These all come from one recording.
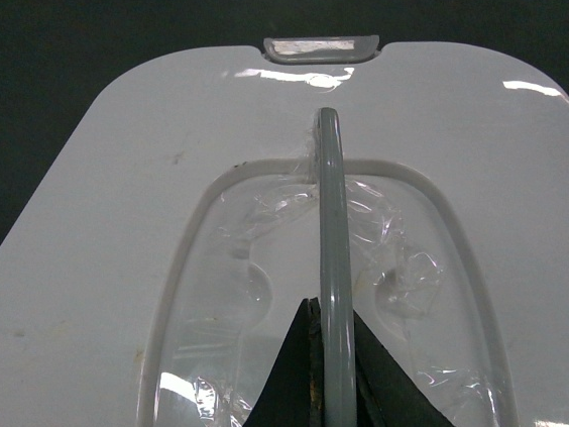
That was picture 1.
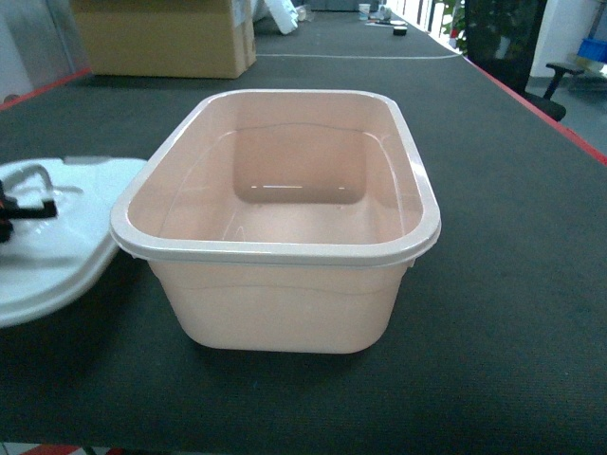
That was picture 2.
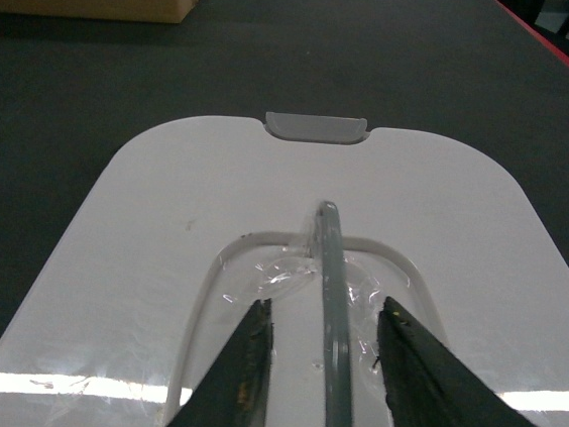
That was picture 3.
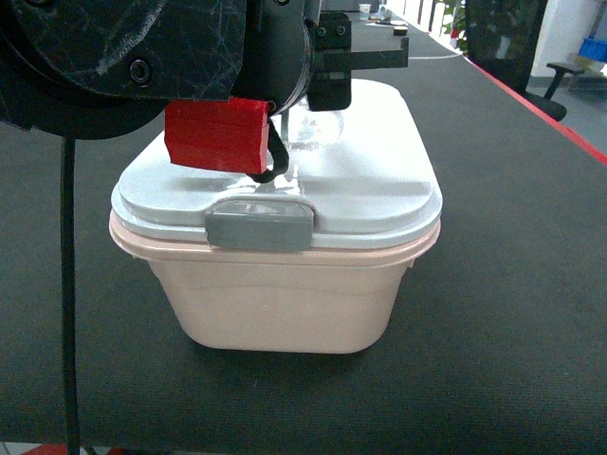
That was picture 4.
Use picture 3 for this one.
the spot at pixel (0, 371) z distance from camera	12.6 cm
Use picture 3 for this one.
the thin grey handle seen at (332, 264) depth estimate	12.4 cm
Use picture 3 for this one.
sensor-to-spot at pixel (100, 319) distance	14.1 cm
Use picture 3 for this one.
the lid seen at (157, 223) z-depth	17.5 cm
